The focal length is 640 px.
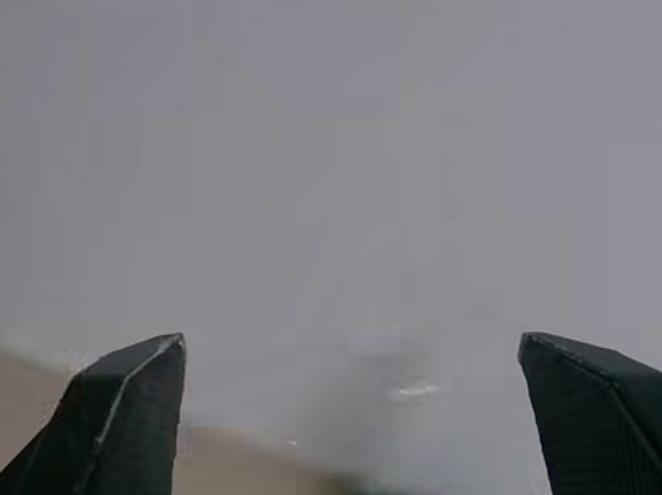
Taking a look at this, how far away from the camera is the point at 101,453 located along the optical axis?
0.206 ft

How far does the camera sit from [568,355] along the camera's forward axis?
8.7cm

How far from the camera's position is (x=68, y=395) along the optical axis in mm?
72

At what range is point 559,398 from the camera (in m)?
0.09

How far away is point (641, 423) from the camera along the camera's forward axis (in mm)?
69

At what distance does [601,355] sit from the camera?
8.7cm

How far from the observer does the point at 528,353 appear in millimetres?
100

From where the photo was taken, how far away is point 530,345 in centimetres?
9.9
